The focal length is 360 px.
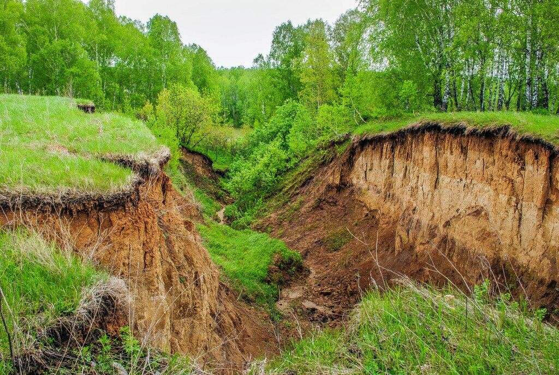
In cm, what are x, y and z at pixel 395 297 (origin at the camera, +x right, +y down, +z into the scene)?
(179, 170, 561)

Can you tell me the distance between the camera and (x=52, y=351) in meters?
3.30

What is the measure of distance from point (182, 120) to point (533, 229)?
87.9 ft

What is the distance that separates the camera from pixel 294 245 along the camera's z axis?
59.5 feet

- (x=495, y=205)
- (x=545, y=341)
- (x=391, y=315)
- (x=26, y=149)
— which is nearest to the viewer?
(x=545, y=341)

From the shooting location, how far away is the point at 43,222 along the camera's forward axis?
15.4 ft

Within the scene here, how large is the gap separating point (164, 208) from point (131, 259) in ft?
8.08

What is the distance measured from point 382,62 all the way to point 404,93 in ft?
10.4

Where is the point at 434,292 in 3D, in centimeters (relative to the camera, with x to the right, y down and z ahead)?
(219, 149, 515)

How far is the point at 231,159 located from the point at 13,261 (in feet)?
110

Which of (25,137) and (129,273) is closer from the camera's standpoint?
(129,273)

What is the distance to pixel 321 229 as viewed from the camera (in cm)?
1817

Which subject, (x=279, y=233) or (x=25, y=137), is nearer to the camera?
(x=25, y=137)

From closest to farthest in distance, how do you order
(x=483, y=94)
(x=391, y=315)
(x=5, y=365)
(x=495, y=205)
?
(x=5, y=365) → (x=391, y=315) → (x=495, y=205) → (x=483, y=94)

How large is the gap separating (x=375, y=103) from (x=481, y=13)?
223 inches

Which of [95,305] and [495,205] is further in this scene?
[495,205]

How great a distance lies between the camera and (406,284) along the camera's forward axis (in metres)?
5.26

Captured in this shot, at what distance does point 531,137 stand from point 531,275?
3.59 meters

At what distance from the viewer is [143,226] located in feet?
19.2

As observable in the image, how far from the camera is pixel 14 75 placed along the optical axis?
24953mm

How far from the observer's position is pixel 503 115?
1126 cm

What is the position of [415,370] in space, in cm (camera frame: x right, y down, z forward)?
(135, 182, 362)

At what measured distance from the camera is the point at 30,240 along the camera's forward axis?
4.10m
